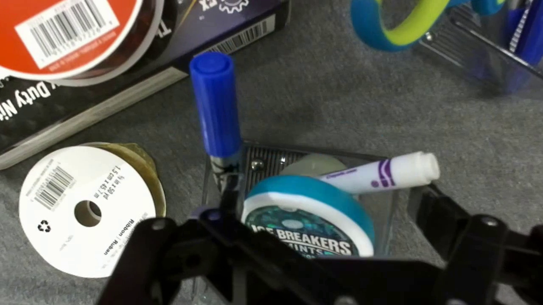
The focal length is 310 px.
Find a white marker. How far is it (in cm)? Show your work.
Location: (373, 175)
Endpoints: (376, 161), (382, 190)
Apparent size = sqrt((382 - 376)^2 + (190 - 161)^2) = 30 px
True size: about 1.4 cm
Distance from the camera = focal length * true size / apparent size = 310 * 1.4 / 30 = 14.5 cm
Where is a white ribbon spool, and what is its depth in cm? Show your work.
Location: (63, 212)
Endpoints: (40, 255), (139, 148)
Apparent size = sqrt((139 - 40)^2 + (255 - 148)^2) = 146 px
True size: about 10.7 cm
Distance from the camera = focal length * true size / apparent size = 310 * 10.7 / 146 = 22.7 cm
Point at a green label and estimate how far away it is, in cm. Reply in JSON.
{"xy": [297, 224], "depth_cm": 15.3}
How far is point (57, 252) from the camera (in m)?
0.231
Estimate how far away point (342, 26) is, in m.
0.219
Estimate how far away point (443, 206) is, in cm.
13.1
